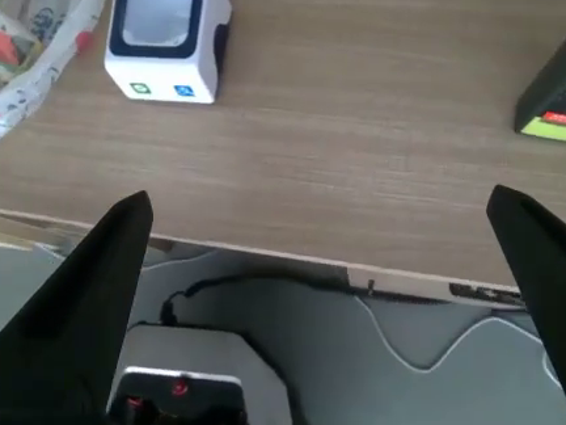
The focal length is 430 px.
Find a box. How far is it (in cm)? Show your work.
Position in the image: (169, 24)
Edge pixels: (108, 41), (225, 47)
Span in pixels = √((225 − 108)² + (47 − 41)²) = 117 px
Real span ≈ 10.8 cm
Depth = focal length × real span / span in pixels = 430 × 10.8 / 117 = 39.7 cm
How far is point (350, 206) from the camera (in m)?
0.387
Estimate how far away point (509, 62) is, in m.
0.395
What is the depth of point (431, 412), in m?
1.032
